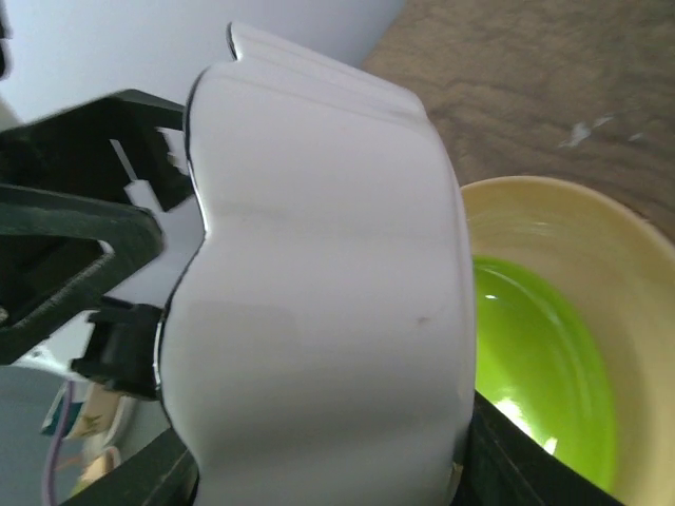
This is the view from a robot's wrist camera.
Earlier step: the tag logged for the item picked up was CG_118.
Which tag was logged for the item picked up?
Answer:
The logged tag was CG_118.
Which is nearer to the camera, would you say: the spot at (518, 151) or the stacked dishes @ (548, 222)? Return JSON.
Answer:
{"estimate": "stacked dishes @ (548, 222)"}
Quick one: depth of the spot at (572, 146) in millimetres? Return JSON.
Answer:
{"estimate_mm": 251}
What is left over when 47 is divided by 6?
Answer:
The remainder is 5.
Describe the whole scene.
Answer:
A shiny white object with a wavy edge fills the middle of the view, with black gripper parts around it. To the right, a beige bowl with a glossy bright green item inside sits on a brown surface. The background on the left is pale and blurry, with a few items near the bottom corner.
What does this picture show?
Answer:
A glossy white object with a wavy edge is close to the camera at a black gripper, with a beige bowl holding something bright green beside it.
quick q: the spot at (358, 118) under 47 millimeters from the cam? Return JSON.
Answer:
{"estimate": false}
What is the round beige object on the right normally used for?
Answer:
Holding or serving food
